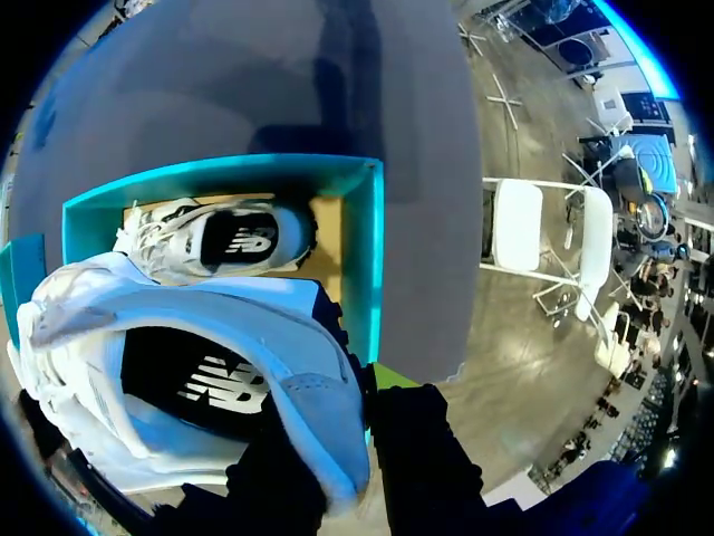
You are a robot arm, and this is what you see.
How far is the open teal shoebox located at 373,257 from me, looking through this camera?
about 182 mm
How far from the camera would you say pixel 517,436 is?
about 2013 mm
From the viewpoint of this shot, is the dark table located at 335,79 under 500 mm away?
yes
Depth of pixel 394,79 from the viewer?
about 279 mm
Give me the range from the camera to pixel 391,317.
about 354 mm
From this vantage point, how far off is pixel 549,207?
about 1353 mm
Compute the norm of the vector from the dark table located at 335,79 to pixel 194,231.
about 290 mm
